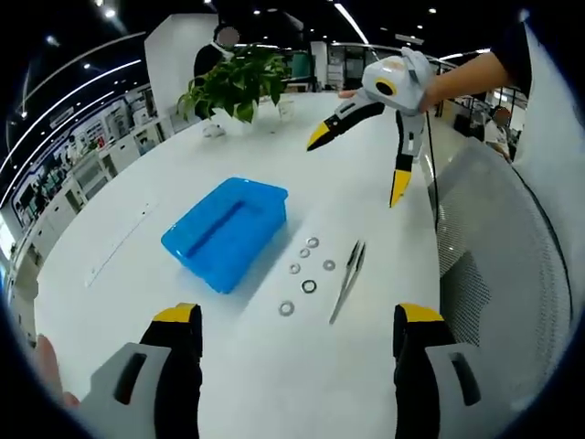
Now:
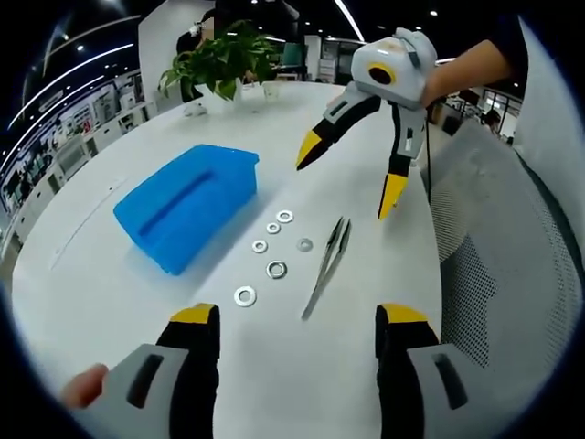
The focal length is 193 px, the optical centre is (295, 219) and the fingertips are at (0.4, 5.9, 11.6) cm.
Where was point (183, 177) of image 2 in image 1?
[220, 208]
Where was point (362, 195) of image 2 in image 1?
[374, 210]
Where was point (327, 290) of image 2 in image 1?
[347, 300]
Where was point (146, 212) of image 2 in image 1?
[190, 238]
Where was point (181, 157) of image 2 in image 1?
[217, 190]
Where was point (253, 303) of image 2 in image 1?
[292, 313]
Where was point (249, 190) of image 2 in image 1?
[281, 219]
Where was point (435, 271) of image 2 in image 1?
[436, 282]
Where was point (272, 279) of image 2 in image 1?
[305, 293]
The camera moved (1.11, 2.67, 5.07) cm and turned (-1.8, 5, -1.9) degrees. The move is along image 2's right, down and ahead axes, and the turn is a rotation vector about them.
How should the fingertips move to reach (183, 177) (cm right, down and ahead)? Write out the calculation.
Same point in image 1: (220, 208)
Lens distortion: too large to triangulate
Depth by eye: about 24.4 cm
Right of the camera: about -16.5 cm
Down from the camera: about -6.2 cm
From the fingertips = (right, down, depth) - fingertips = (-16.5, -6.2, 24.4) - (0.4, 5.9, 11.6) = (-16.9, -12.1, 12.8) cm
Between the fingers? no
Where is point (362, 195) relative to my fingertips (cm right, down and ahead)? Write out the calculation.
Same point in image 1: (374, 210)
Lens distortion: too large to triangulate
Depth by eye: about 25.3 cm
Right of the camera: about 9.2 cm
Down from the camera: about -3.4 cm
From the fingertips = (right, down, depth) - fingertips = (9.2, -3.4, 25.3) - (0.4, 5.9, 11.6) = (8.8, -9.3, 13.7) cm
Between the fingers? no
